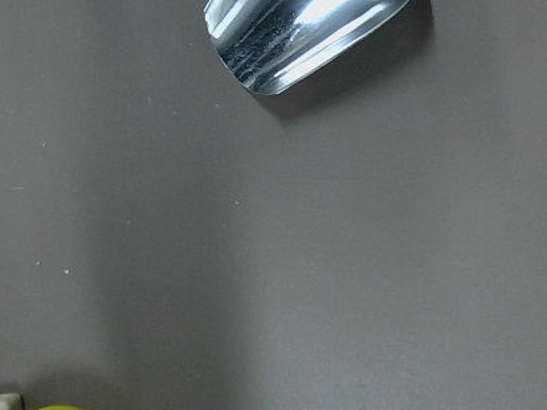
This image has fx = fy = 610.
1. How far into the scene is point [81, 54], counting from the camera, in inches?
Roughly 16.0in.
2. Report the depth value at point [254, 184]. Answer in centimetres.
Roughly 39.1cm.
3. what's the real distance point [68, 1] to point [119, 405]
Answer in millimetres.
Roughly 263mm.
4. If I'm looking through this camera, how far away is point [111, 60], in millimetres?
Roughly 404mm.
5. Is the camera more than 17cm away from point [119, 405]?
Yes.
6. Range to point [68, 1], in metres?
Roughly 0.408m.
